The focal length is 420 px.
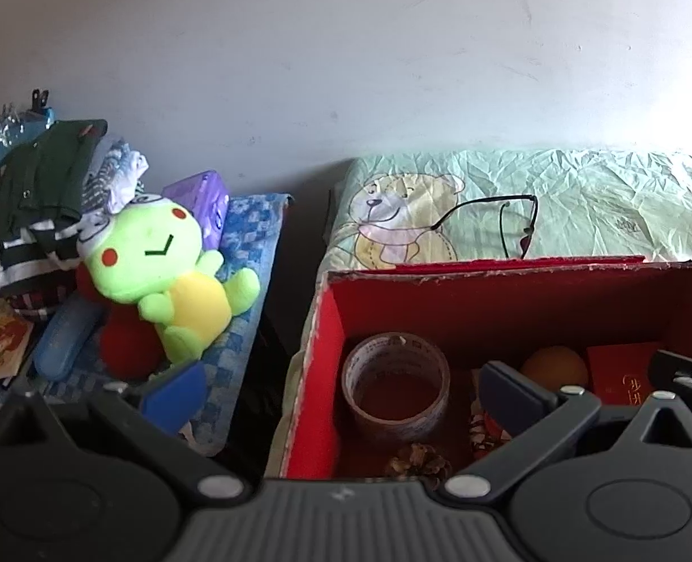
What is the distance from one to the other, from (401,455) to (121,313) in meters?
0.345

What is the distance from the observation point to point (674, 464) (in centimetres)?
5.4

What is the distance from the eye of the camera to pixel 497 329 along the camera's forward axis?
1.044ft

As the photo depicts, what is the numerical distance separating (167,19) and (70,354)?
0.513 meters

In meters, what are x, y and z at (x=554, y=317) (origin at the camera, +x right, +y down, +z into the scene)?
(0.162, 0.030, 0.301)

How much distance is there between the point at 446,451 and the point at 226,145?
60.5cm

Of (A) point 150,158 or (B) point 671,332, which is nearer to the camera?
(B) point 671,332

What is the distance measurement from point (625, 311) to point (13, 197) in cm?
74.2

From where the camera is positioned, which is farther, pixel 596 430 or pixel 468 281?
pixel 468 281

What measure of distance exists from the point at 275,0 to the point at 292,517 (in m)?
0.620

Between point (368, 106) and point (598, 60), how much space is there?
365 mm

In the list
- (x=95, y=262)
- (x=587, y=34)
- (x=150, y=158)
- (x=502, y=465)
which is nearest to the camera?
(x=502, y=465)

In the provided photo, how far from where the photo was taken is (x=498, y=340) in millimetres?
328

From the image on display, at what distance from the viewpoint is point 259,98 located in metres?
0.615

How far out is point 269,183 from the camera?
28.97 inches

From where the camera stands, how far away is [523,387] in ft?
0.359

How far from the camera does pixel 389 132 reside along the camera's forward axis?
631 millimetres

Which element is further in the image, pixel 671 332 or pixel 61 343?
pixel 61 343

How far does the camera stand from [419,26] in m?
0.499

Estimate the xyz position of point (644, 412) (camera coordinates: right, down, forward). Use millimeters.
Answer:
(66, 30, 73)

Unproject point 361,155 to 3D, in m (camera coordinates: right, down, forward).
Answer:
(0.026, -0.203, 0.666)

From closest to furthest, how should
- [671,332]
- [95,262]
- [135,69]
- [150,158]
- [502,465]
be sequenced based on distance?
[502,465] → [671,332] → [95,262] → [135,69] → [150,158]

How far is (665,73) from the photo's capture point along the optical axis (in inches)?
17.79
